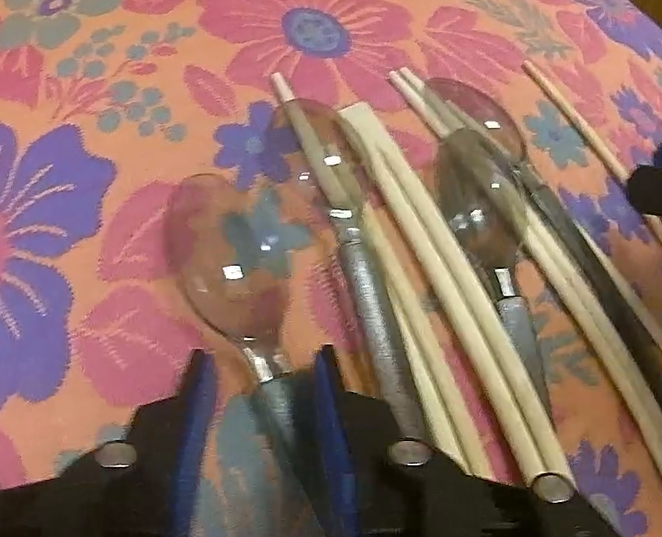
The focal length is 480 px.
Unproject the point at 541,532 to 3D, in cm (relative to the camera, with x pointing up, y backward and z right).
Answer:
(-4.1, -6.1, 3.4)

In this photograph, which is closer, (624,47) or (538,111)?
(538,111)

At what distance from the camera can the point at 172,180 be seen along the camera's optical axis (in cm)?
15.1

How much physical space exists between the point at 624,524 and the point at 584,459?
3.2 centimetres

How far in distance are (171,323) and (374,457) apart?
76 mm

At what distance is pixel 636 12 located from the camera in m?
0.284

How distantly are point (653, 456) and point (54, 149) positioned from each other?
0.246 metres

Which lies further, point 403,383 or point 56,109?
point 56,109

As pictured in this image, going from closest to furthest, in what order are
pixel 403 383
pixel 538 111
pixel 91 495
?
pixel 91 495
pixel 403 383
pixel 538 111

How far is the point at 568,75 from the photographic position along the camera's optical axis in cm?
21.7

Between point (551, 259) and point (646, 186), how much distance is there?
0.051 metres

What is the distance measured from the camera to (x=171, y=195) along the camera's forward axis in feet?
0.486

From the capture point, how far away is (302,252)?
0.484 ft

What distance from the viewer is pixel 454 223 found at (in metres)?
0.154

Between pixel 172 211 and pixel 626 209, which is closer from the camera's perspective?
pixel 172 211

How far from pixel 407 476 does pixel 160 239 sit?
104 mm

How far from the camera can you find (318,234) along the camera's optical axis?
15.1 cm

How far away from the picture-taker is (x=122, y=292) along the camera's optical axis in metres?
0.132

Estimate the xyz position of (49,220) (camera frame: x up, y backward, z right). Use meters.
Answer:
(0.015, -0.137, -0.091)

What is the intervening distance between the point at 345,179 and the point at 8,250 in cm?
11.5

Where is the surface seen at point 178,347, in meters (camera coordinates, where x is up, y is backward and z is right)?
(-0.023, -0.128, -0.042)

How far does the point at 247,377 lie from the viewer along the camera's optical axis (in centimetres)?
12.9

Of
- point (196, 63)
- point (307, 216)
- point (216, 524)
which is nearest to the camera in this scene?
point (216, 524)
